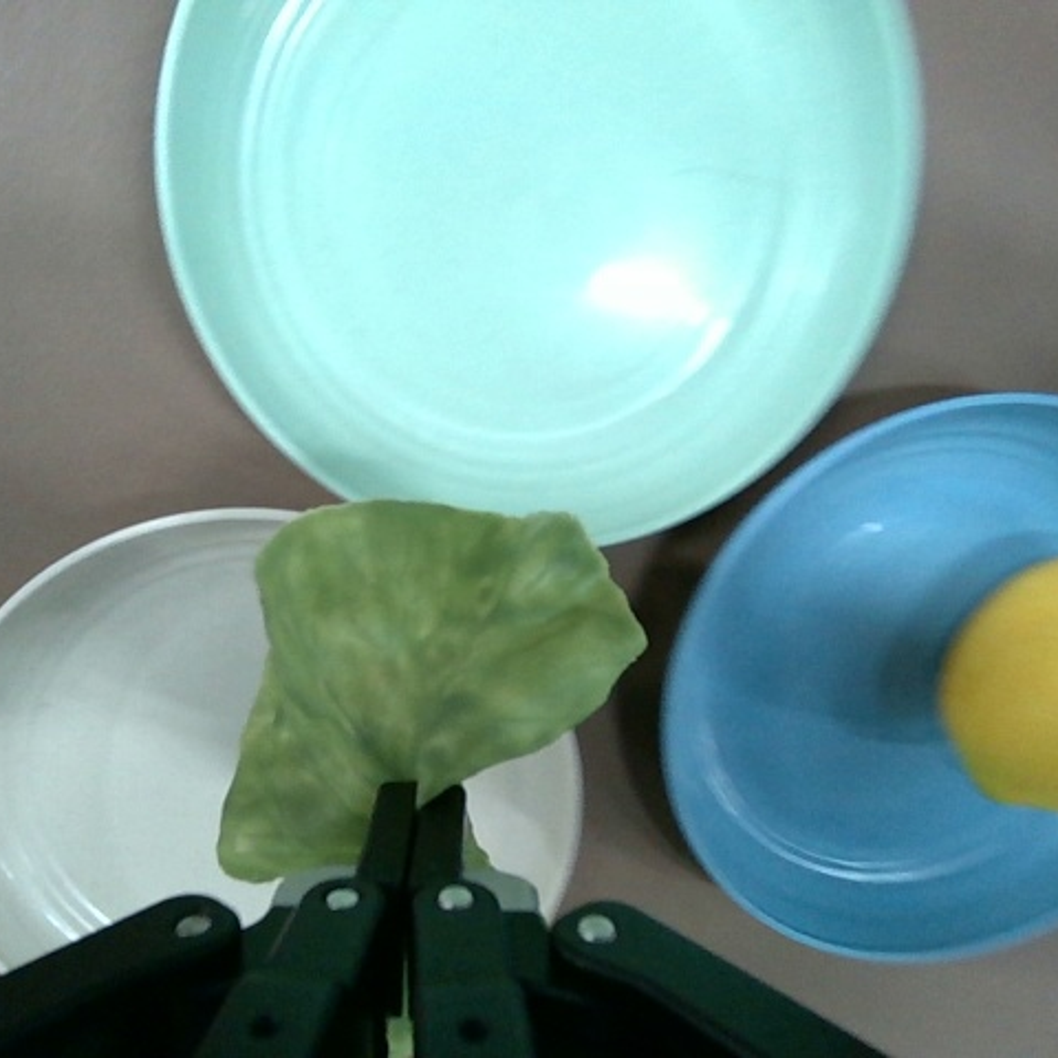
Suppose the lettuce and the lemon swapped spots. In the image, which side of the lettuce would the lemon then be on: right or left? -> Left.
If the camera's near clipping plane were pushed steadily outward, which of the lettuce or the lemon would get clipped first? -> The lettuce.
On the horizontal interval spanning the centers of the lettuce and the lemon, which end, right or left, is the lettuce at? -> Left.
Is the blue plate at (827, 805) closer to the image's right edge than to its left edge? -> Yes.
